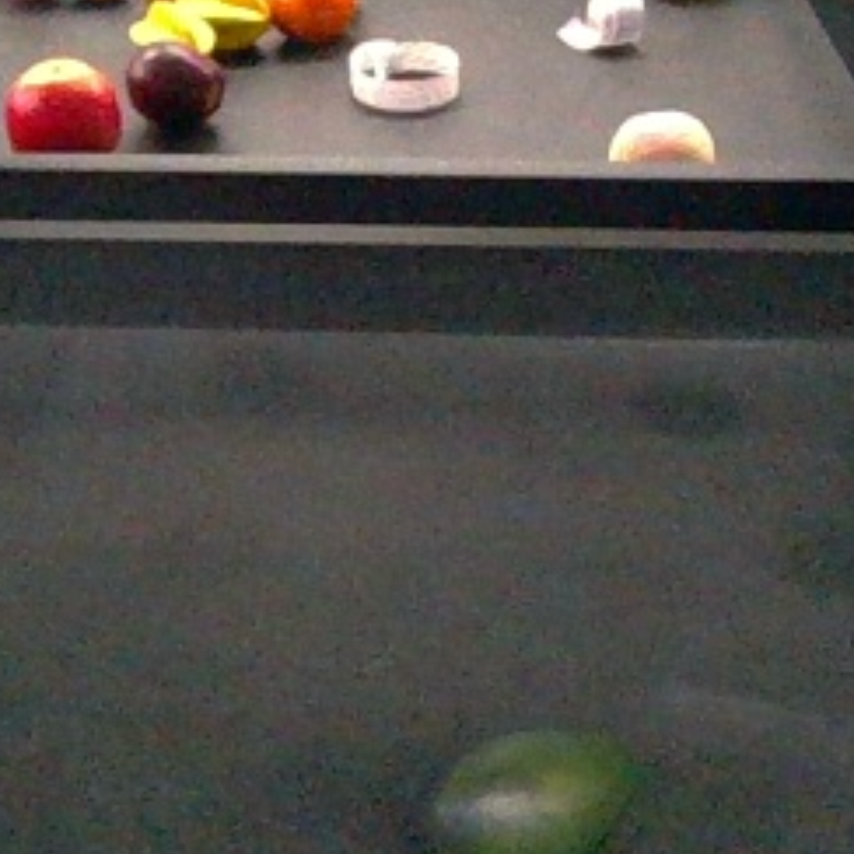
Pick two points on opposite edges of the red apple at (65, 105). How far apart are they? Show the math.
Physical span: about 8.8 cm
Edge pixels: (5, 105), (117, 105)
Span in the image = 117 - 5 = 112 px
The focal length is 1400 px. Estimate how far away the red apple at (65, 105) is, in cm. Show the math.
Depth = focal length * physical span / span in the image = 1400 * 8.8 / 112 = 110.0 cm
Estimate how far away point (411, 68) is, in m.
1.256
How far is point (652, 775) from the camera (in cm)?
61.2
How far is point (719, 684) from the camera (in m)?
0.656
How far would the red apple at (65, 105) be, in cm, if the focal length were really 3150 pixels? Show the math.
Depth = focal length * physical span / span in the image = 3150 * 8.8 / 112 = 247.5 cm
